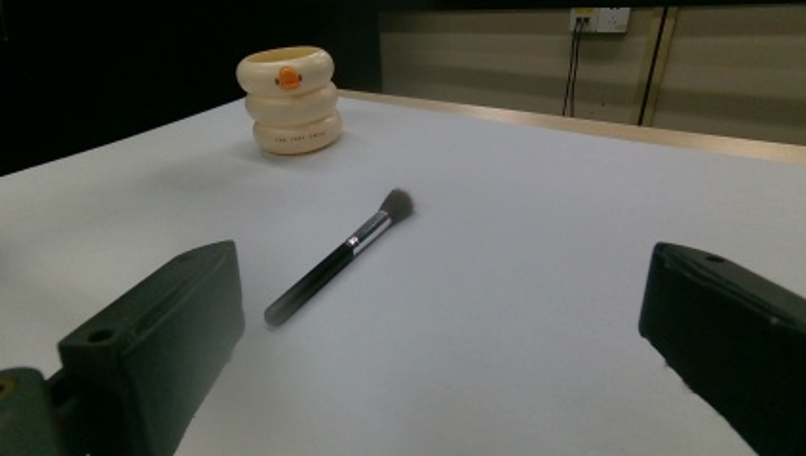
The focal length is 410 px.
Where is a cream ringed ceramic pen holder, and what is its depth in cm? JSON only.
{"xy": [284, 75], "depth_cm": 40.2}
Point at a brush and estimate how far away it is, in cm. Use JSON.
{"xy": [396, 209], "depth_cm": 31.8}
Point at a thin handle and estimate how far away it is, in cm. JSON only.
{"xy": [289, 303], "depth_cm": 24.4}
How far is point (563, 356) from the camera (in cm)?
20.5
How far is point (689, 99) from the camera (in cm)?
131.0
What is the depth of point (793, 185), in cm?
31.8
